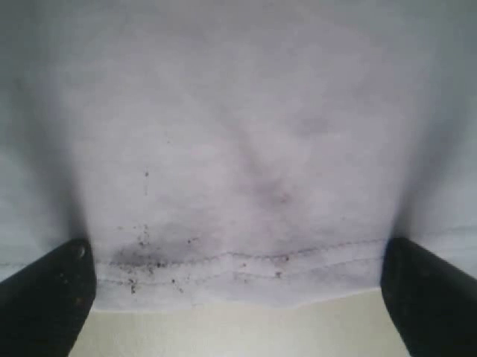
distance from fingertips to the hem @ <246, 264>? Answer in meters. Number only.
0.003

